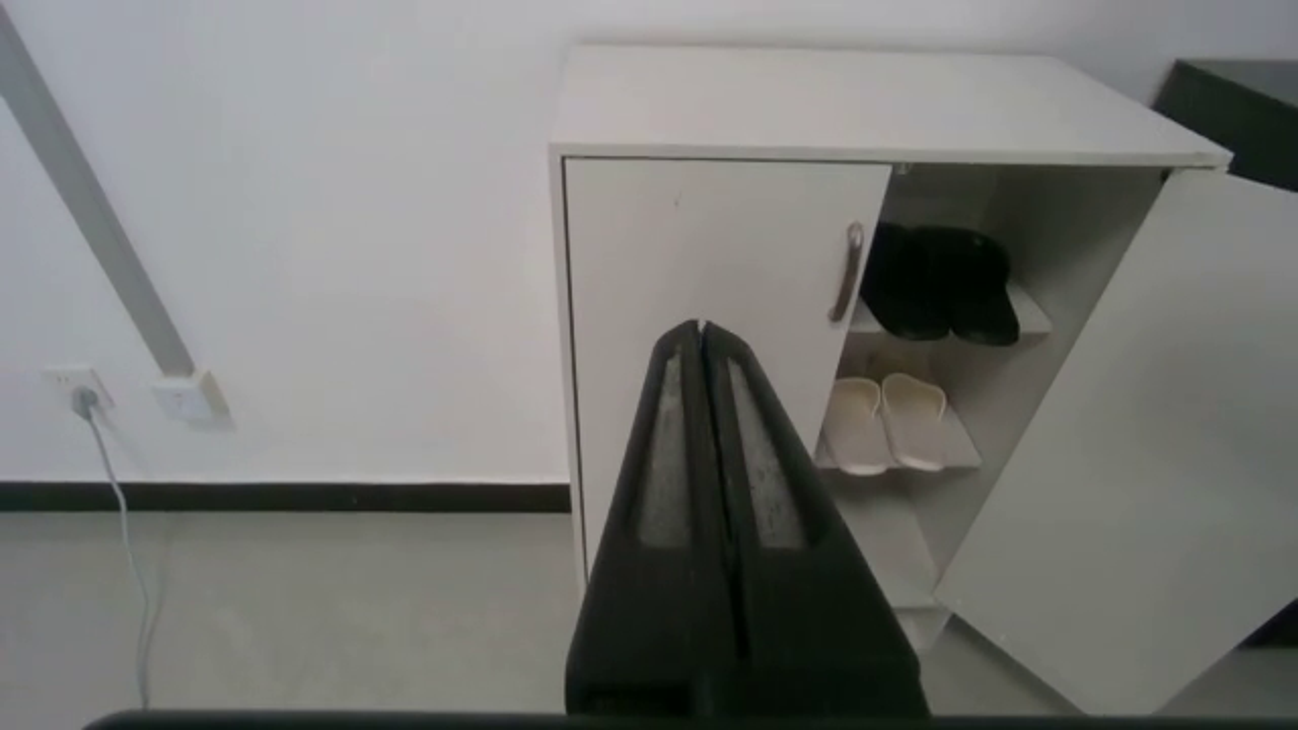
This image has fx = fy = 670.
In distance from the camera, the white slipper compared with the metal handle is farther.
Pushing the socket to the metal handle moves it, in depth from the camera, closer
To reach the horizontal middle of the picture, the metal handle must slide left.
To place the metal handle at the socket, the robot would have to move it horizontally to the left in the image.
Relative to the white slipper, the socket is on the left in the image.
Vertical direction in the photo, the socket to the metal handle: up.
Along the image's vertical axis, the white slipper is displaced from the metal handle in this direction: down.
